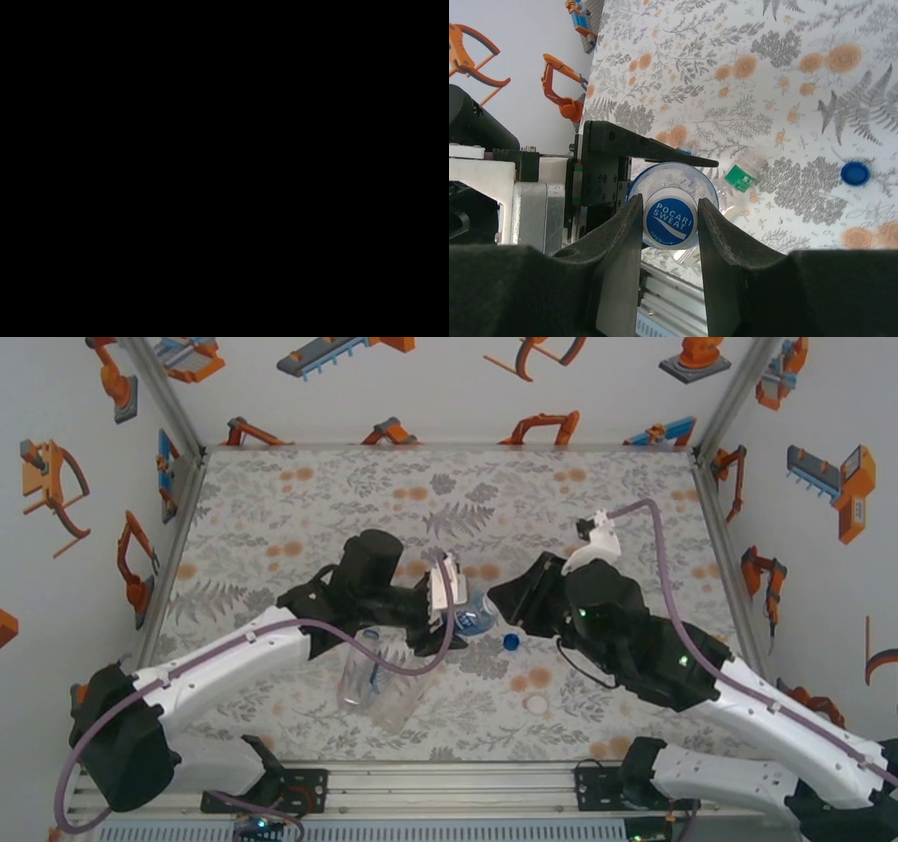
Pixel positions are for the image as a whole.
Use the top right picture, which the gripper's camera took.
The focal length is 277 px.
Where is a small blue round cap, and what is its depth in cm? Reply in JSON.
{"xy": [855, 174], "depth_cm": 34.0}
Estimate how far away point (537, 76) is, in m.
0.744
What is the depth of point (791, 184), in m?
0.390
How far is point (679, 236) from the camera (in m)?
0.141
